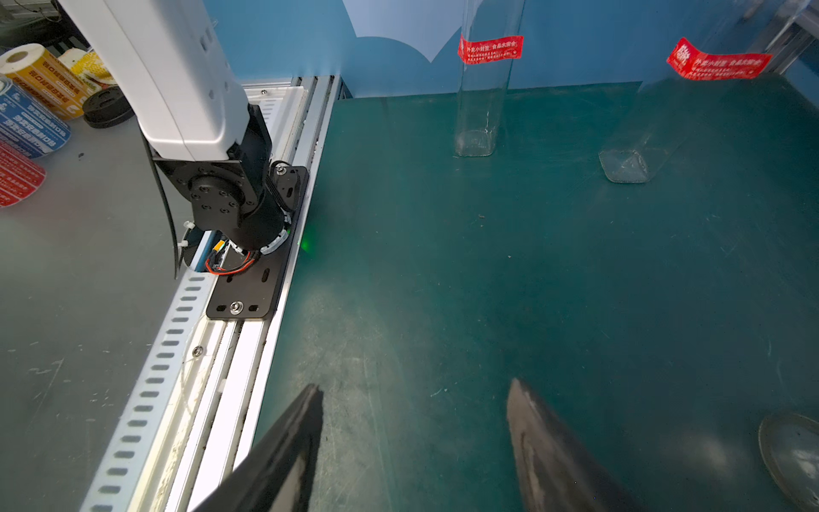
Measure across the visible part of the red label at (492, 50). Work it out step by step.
Real size ≈ 6.5 cm
Edges: (458, 49), (521, 51)
Apparent size = √((521 - 458)² + (51 - 49)²) = 63 px
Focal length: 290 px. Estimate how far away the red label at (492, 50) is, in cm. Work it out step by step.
Distance from the camera = focal length · real size / apparent size = 290 · 6.5 / 63 = 29.9 cm
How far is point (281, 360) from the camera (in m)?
0.291
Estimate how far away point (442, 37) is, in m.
0.469
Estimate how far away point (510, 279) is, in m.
0.318
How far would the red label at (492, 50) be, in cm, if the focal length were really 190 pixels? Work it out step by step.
Distance from the camera = focal length · real size / apparent size = 190 · 6.5 / 63 = 19.6 cm
